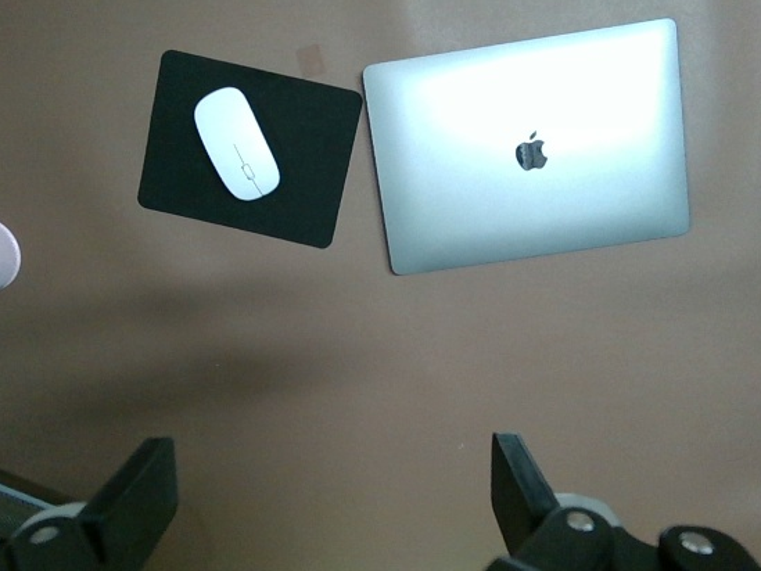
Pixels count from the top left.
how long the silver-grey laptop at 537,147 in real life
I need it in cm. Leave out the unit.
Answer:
30.0
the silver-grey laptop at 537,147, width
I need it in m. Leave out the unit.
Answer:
0.206
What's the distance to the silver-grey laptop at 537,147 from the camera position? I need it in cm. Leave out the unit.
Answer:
52.6
